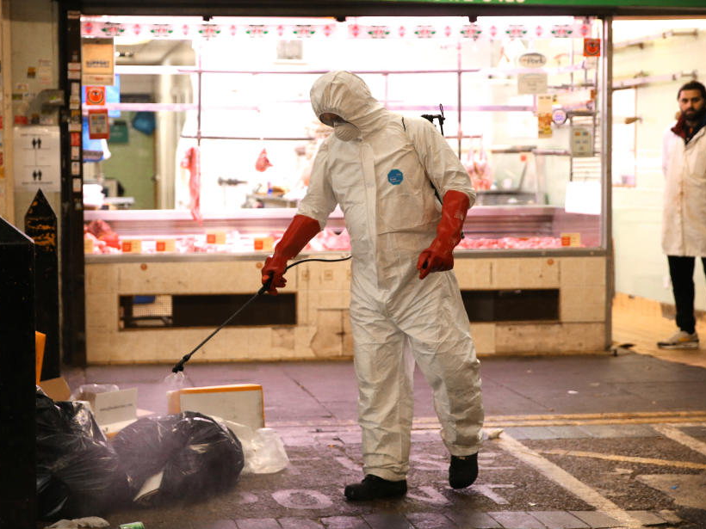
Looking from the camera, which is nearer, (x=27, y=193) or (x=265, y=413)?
(x=265, y=413)

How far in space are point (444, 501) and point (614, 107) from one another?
7662 millimetres

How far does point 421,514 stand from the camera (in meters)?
4.66

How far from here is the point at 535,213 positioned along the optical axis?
30.8 ft

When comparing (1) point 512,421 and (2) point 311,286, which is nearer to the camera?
(1) point 512,421

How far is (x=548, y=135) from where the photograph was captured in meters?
9.21

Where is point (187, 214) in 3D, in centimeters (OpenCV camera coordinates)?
(-138, -42, 886)

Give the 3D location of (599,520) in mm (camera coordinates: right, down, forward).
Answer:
(1064, 1107, 4593)

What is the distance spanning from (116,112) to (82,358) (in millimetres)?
2044

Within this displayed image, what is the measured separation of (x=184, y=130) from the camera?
30.2 feet

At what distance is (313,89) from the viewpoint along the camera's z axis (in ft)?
16.3

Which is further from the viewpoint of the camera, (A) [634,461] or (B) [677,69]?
(B) [677,69]

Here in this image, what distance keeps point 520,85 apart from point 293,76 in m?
1.95

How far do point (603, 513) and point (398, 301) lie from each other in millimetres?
1317

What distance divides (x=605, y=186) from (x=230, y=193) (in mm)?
3256

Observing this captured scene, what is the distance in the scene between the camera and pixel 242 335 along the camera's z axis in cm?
834

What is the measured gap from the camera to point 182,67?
8694mm

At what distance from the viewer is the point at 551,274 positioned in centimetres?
869

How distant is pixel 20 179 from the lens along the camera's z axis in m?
7.88

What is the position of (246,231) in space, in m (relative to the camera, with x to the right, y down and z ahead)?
(-0.89, -0.27, 8.92)

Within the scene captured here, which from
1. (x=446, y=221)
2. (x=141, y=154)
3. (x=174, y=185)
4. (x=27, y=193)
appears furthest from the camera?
(x=141, y=154)

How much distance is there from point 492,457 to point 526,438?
0.46m

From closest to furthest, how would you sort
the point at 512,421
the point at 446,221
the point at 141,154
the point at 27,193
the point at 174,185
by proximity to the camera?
the point at 446,221
the point at 512,421
the point at 27,193
the point at 174,185
the point at 141,154
